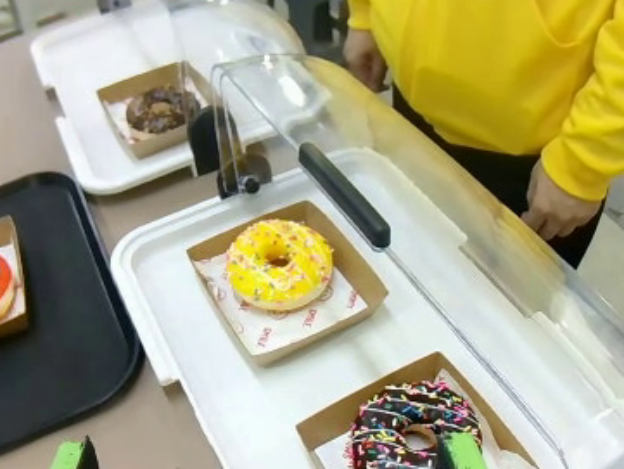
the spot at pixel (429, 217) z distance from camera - 41.3 centimetres
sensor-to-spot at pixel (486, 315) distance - 35.5 centimetres
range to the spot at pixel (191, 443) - 46.4 centimetres
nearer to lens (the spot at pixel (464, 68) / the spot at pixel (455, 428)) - the spot at pixel (455, 428)
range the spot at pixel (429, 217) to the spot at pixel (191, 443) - 25.0 centimetres
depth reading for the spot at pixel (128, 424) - 47.7 centimetres
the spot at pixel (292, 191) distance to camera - 64.9 centimetres
